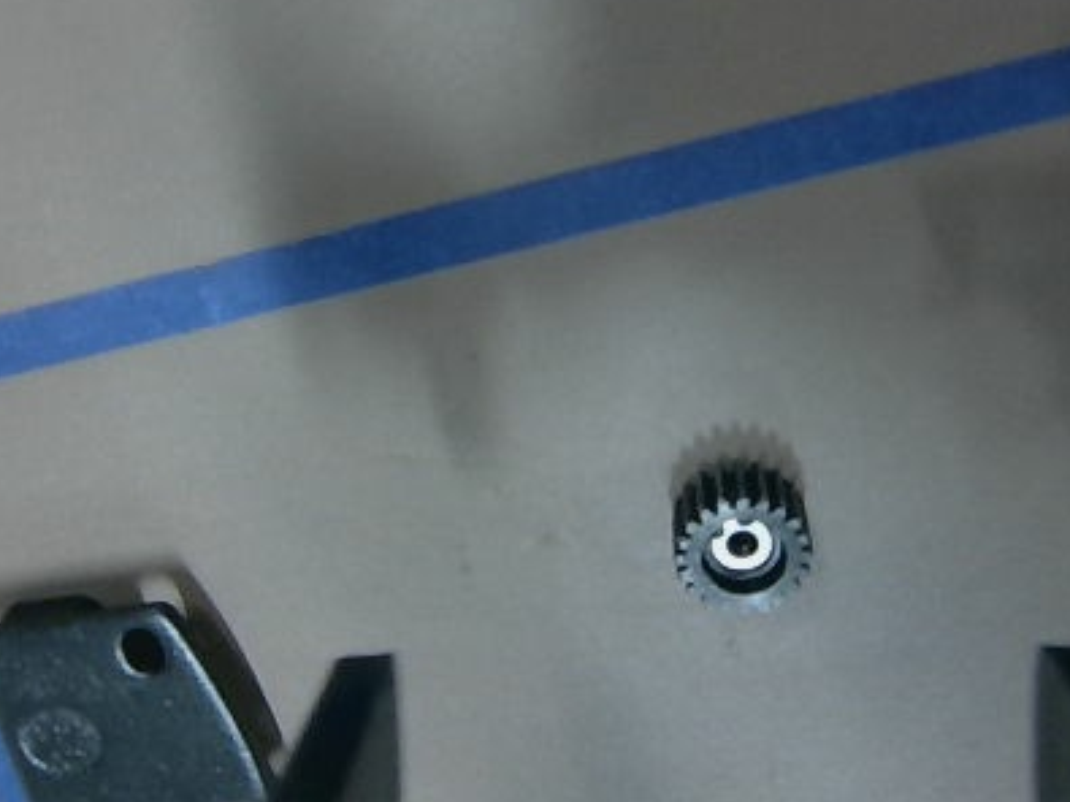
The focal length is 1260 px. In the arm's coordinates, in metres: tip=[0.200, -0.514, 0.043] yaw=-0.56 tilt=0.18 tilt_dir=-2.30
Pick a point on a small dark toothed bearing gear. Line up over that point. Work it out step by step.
Small dark toothed bearing gear: at (743, 537)
Spot straight below the gripper: (701, 548)
Offset right in the picture: about 0.006 m
Offset up in the picture: about 0.001 m
Picture right, in the arm's axes = (cos(yaw), sin(yaw)) = (cos(-0.56), sin(-0.56)) = (0.847, -0.531)
Picture up, in the arm's axes = (-sin(yaw), cos(yaw)) = (0.531, 0.847)
Move = offset right * picture right + offset up * picture up = 0.006 * (0.847, -0.531) + 0.001 * (0.531, 0.847) = (0.006, -0.002) m
Goal = tip + move = (0.200, -0.514) + (0.006, -0.002) = (0.206, -0.516) m
Length of the move = sqrt(0.006^2 + (-0.002)^2) = 0.006 m
Lined up already (within 0.02 m)? 0.006 < 0.02, so yes
